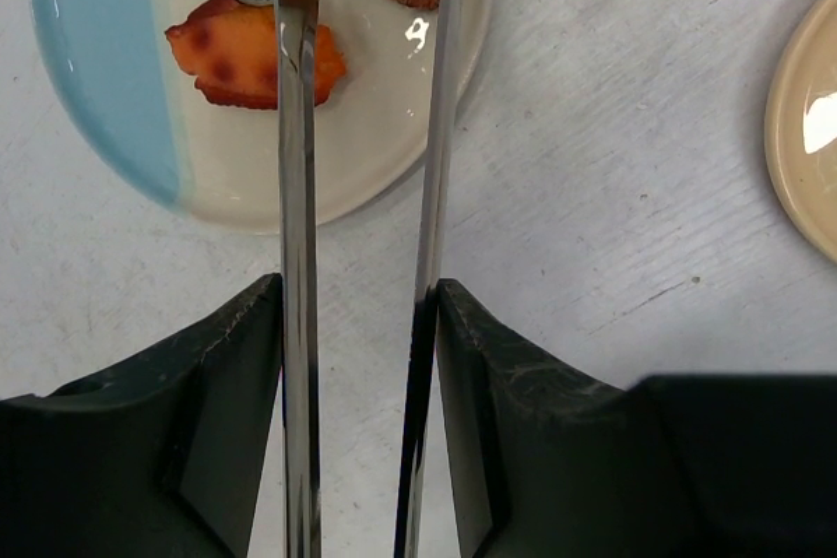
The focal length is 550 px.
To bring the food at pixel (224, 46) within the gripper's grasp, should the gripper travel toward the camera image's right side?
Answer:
No
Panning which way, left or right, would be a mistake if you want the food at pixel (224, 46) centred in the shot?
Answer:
Right
